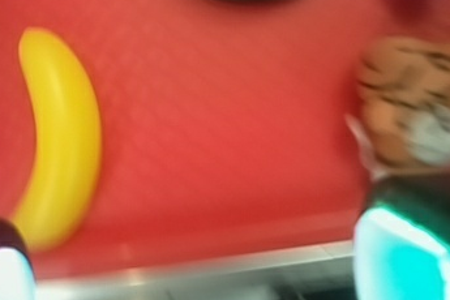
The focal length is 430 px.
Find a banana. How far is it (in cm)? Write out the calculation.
Location: (54, 205)
Opposite edges: (54, 245), (62, 40)
Size in pixels = sqrt((62 - 54)**2 + (245 - 40)**2) = 205 px
Actual size ~ 8.2 cm
Distance from the camera = focal length * actual size / size in pixels = 430 * 8.2 / 205 = 17.2 cm
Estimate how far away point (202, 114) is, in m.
0.184
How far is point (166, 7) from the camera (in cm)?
18.3
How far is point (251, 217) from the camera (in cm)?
18.0
